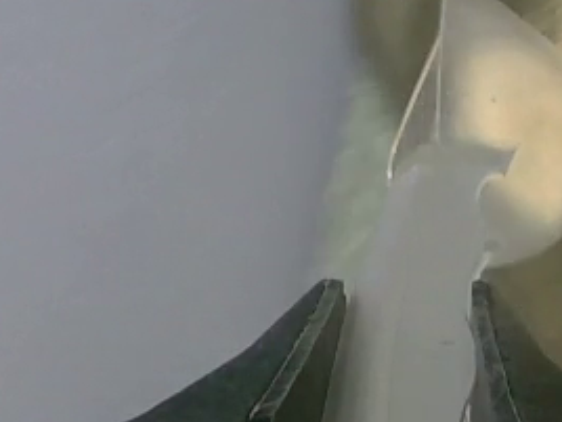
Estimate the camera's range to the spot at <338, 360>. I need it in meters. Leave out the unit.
0.129
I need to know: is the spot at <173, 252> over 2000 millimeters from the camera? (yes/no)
No.
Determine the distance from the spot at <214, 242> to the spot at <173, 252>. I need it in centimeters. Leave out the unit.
3.7
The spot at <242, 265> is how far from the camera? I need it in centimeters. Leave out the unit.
76.0
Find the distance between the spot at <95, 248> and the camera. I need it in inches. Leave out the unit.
28.4
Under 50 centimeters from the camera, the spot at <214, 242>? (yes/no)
No.
